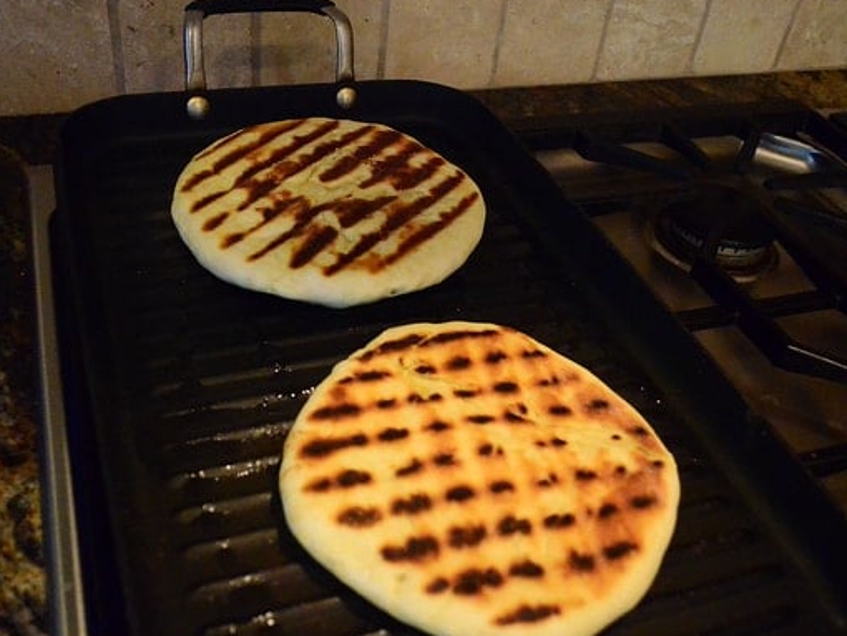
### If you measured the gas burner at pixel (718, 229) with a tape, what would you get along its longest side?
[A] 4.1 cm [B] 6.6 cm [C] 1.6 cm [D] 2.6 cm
B

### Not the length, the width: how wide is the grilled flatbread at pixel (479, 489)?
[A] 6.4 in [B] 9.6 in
A

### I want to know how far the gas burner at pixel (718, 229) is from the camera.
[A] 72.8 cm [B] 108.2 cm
A

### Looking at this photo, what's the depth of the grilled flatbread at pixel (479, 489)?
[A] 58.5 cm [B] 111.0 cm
A

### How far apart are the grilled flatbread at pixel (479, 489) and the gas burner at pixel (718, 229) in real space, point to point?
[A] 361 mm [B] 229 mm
B

